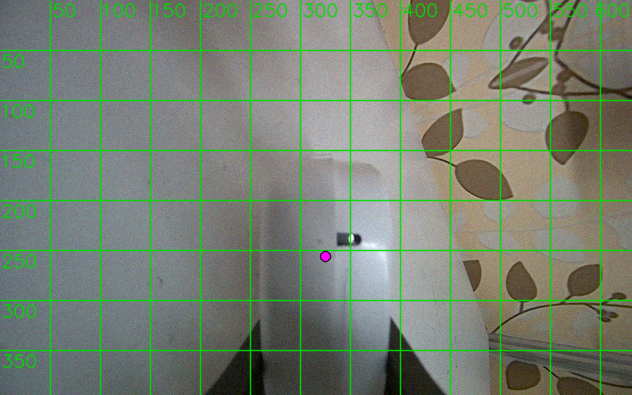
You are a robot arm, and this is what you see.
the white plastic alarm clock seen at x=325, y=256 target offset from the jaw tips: 0 inches to the right, 2 inches up, 1 inch back
